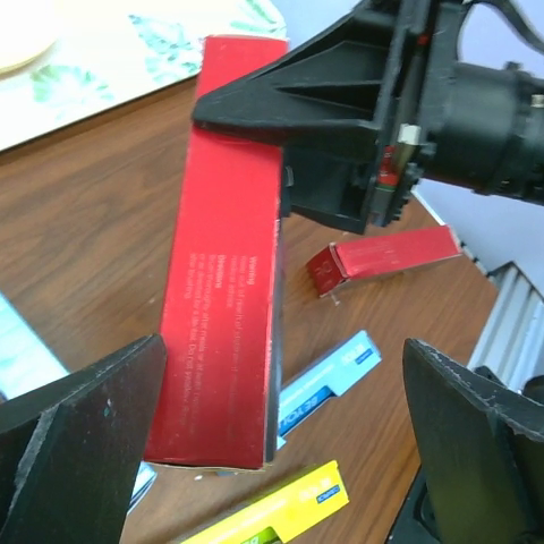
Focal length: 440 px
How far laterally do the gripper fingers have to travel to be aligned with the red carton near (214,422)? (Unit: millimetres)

Left: 22 mm.

